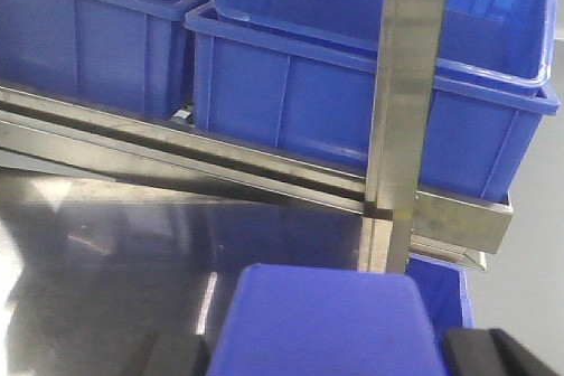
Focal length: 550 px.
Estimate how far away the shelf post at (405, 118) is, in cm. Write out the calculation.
Physical size ≈ 6.2 cm
Edges: (373, 115), (427, 121)
Apparent size = √((427 − 373)² + (121 − 115)²) = 54 px
Distance = focal length × physical size / apparent size = 550 × 6.2 / 54 = 63.1 cm
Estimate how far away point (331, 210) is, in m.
0.722
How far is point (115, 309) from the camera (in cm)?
52.5
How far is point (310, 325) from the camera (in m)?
0.101
